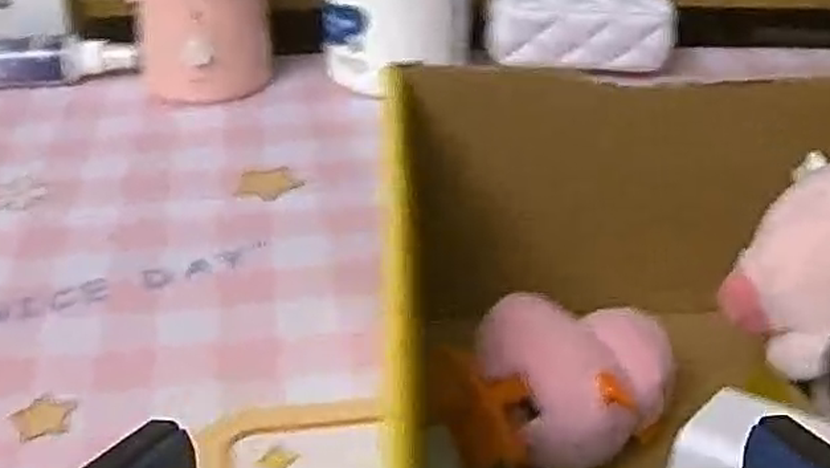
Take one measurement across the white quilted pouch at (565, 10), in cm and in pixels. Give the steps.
Real size ≈ 12.7 cm
Edges: (488, 5), (675, 18)
Apparent size = √((675 - 488)² + (18 - 5)²) = 187 px
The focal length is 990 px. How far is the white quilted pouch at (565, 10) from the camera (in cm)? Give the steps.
Depth = focal length × real size / apparent size = 990 × 12.7 / 187 = 67.2 cm
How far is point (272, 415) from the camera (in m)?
0.38
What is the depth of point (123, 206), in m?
0.51
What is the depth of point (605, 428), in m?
0.33
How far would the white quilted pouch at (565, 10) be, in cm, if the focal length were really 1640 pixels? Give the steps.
Depth = focal length × real size / apparent size = 1640 × 12.7 / 187 = 111.4 cm
